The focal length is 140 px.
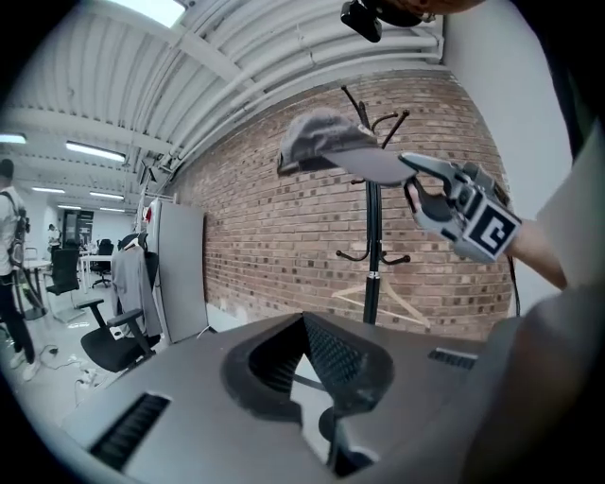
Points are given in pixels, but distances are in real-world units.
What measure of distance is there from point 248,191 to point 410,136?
1348mm

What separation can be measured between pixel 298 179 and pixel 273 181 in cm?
23.2

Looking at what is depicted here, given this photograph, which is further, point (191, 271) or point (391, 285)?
point (191, 271)

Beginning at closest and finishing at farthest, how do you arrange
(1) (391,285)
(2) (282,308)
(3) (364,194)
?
(1) (391,285) → (3) (364,194) → (2) (282,308)

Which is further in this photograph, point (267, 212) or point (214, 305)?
point (214, 305)

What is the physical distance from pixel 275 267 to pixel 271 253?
113 millimetres

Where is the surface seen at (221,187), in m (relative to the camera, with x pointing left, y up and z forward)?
(0.931, 0.620, 1.459)

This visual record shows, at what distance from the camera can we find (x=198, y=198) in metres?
1.726

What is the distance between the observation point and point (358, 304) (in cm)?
79.1

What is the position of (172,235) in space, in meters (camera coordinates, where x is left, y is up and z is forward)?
(1.326, 0.057, 1.160)

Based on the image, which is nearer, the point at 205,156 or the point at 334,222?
the point at 334,222

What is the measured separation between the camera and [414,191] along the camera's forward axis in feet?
0.557

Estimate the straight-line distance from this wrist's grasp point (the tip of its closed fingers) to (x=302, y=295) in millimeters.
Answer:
907

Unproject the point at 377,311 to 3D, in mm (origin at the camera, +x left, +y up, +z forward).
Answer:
(-442, -415, 739)

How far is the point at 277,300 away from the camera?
1.046 metres

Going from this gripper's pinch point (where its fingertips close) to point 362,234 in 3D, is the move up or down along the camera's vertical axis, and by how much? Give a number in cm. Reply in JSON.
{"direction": "up", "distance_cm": 9.2}

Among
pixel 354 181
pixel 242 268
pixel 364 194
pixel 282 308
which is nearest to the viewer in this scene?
pixel 354 181

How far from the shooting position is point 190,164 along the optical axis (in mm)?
2075

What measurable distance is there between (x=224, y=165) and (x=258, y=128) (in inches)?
23.60

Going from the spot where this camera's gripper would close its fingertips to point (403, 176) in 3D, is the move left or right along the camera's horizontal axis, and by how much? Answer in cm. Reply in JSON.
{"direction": "right", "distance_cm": 14.0}

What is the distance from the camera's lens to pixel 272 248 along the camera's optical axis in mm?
1084

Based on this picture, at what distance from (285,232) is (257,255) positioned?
327 mm

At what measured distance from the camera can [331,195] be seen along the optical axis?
0.894 m

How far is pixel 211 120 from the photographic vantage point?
4.086 feet

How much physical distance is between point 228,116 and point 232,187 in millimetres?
932

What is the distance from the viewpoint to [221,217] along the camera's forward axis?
141.6 cm

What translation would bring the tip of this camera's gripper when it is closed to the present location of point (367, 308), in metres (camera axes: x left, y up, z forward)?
(-0.241, -0.206, 0.385)
